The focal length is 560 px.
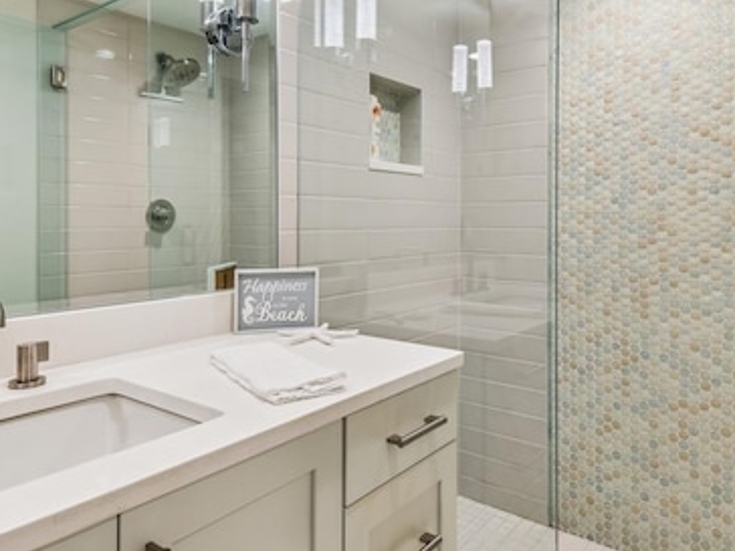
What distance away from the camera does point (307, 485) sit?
962 millimetres

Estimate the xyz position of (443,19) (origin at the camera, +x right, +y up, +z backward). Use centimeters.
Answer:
(23, 77, -160)

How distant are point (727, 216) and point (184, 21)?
1.89 metres

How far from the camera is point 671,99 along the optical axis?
2027mm

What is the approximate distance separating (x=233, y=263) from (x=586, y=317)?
1.45m

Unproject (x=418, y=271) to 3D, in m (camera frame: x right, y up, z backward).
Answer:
(0.16, 0.02, -1.76)

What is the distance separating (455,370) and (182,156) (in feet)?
2.97

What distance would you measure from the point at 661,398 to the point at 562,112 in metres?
1.19

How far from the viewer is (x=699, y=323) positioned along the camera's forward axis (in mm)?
2034

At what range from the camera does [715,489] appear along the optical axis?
2.05 metres

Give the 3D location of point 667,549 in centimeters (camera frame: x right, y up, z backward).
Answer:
(110, -99, -215)

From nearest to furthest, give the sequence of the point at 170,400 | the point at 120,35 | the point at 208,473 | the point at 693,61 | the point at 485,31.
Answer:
the point at 208,473 < the point at 170,400 < the point at 120,35 < the point at 485,31 < the point at 693,61

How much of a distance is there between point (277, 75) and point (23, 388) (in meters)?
1.09

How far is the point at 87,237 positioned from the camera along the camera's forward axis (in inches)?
51.0

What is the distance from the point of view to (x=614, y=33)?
214 cm

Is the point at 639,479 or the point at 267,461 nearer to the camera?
the point at 267,461

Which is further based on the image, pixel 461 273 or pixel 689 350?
pixel 689 350

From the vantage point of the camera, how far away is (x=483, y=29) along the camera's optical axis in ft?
5.02

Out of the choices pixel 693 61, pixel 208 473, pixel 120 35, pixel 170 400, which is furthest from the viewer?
pixel 693 61

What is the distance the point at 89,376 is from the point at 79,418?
8 centimetres

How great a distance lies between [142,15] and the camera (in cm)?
133

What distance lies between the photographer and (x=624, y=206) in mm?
2163

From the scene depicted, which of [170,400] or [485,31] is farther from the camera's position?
[485,31]
